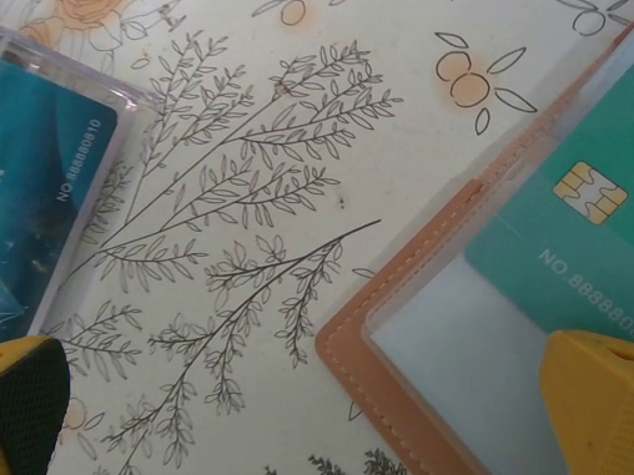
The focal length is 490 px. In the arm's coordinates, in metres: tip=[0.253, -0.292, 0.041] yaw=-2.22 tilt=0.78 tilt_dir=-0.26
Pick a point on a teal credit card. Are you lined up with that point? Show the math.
Teal credit card: pixel (589, 247)
Going straight down, the gripper lands at: (349, 345)
Error right in the picture ≈ 0.055 m
Error up in the picture ≈ 0.020 m
Picture right, in the arm's axes = (cos(yaw), sin(yaw)) = (cos(-2.22), sin(-2.22)) = (-0.605, -0.797)
Picture up, in the arm's axes = (-sin(yaw), cos(yaw)) = (0.797, -0.605)
Move = error right × picture right + error up × picture up = 0.055 × (-0.605, -0.797) + 0.020 × (0.797, -0.605) = (-0.017, -0.056) m
Goal = tip + move = (0.253, -0.292) + (-0.017, -0.056) = (0.236, -0.348) m
Distance to move = √((-0.017)² + (-0.056)²) = 0.059 m
Lined up (within 0.02 m)? 0.059 ≥ 0.02, so no
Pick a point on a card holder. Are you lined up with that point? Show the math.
Card holder: pixel (442, 430)
Going straight down, the gripper lands at: (349, 345)
Error right in the picture ≈ 0.022 m
Error up in the picture ≈ -0.019 m
Picture right, in the arm's axes = (cos(yaw), sin(yaw)) = (cos(-2.22), sin(-2.22)) = (-0.605, -0.797)
Picture up, in the arm's axes = (-sin(yaw), cos(yaw)) = (0.797, -0.605)
Move = error right × picture right + error up × picture up = 0.022 × (-0.605, -0.797) + (-0.019) × (0.797, -0.605) = (-0.028, -0.006) m
Goal = tip + move = (0.253, -0.292) + (-0.028, -0.006) = (0.225, -0.298) m
Distance to move = √((-0.028)² + (-0.006)²) = 0.029 m
Lined up (within 0.02 m)? 0.029 ≥ 0.02, so no
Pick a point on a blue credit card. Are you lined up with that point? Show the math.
Blue credit card: pixel (1, 147)
Going straight down, the gripper lands at: (349, 345)
Error right in the picture ≈ -0.092 m
Error up in the picture ≈ 0.055 m
Picture right, in the arm's axes = (cos(yaw), sin(yaw)) = (cos(-2.22), sin(-2.22)) = (-0.605, -0.797)
Picture up, in the arm's axes = (-sin(yaw), cos(yaw)) = (0.797, -0.605)
Move = error right × picture right + error up × picture up = -0.092 × (-0.605, -0.797) + 0.055 × (0.797, -0.605) = (0.099, 0.040) m
Goal = tip + move = (0.253, -0.292) + (0.099, 0.040) = (0.352, -0.252) m
Distance to move = √(0.099² + 0.040²) = 0.107 m
Lined up (within 0.02 m)? 0.107 ≥ 0.02, so no
